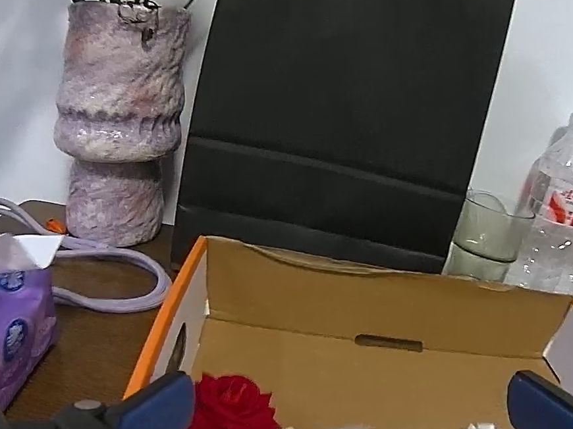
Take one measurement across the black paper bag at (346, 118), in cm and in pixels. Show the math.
Real size ≈ 24.6 cm
Endpoints: (197, 87), (478, 147)
Size in the image = √((478 − 197)² + (147 − 87)²) = 287 px
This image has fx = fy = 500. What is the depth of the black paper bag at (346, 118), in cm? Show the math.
Distance from the camera = focal length × real size ÷ size in the image = 500 × 24.6 ÷ 287 = 42.9 cm
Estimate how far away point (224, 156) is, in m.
0.412
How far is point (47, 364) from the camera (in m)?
0.286
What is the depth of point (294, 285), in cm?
38.0
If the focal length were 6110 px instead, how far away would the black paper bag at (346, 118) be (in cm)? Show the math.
Distance from the camera = focal length × real size ÷ size in the image = 6110 × 24.6 ÷ 287 = 523.7 cm
